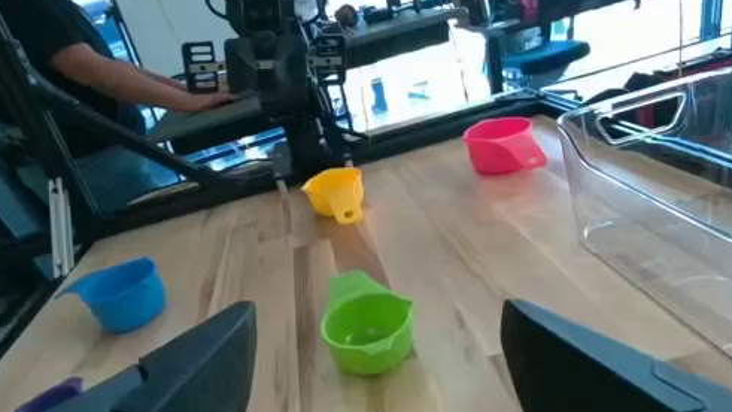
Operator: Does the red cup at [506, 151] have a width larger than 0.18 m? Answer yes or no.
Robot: no
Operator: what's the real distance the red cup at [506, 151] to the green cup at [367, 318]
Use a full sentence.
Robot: As the crow flies, the red cup at [506, 151] to the green cup at [367, 318] is 0.310 m.
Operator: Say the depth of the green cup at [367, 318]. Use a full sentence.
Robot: The green cup at [367, 318] lies at roughly 0.377 m from the camera.
